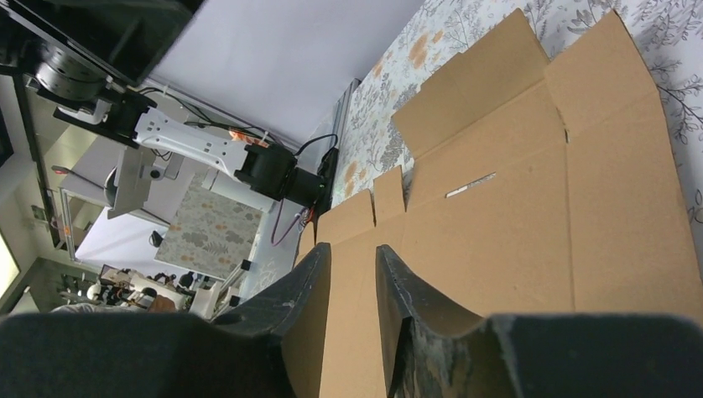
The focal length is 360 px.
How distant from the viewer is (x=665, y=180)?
0.181 m

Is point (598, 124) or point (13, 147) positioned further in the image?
point (13, 147)

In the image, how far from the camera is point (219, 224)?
2.463 metres

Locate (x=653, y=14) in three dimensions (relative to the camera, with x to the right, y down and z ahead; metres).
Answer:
(0.189, -0.115, 0.224)

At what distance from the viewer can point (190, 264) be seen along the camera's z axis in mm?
2238

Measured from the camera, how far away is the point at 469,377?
0.040 metres

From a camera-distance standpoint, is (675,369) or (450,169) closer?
(675,369)

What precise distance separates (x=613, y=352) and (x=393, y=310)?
5.8 centimetres

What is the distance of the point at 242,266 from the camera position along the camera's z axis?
1.029 m

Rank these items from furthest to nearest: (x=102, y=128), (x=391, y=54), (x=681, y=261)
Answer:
(x=391, y=54) → (x=102, y=128) → (x=681, y=261)

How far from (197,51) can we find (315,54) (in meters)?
0.274

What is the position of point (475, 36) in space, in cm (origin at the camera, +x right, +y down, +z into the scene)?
(14.2, -18.6, 41.3)

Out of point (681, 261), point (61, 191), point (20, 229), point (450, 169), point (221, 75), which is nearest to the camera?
point (681, 261)

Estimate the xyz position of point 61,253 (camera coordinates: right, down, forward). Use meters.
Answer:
(-3.456, 0.645, 4.303)

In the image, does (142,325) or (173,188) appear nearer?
(142,325)

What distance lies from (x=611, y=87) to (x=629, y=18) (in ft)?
0.210

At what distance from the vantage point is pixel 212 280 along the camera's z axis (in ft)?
7.461

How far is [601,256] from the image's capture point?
7.63 inches

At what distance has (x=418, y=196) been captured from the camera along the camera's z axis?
1.263 ft

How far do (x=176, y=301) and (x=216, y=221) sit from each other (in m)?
1.354

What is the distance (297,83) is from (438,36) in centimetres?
43.4

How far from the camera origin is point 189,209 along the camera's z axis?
2.416m

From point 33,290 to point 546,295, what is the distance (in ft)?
18.575
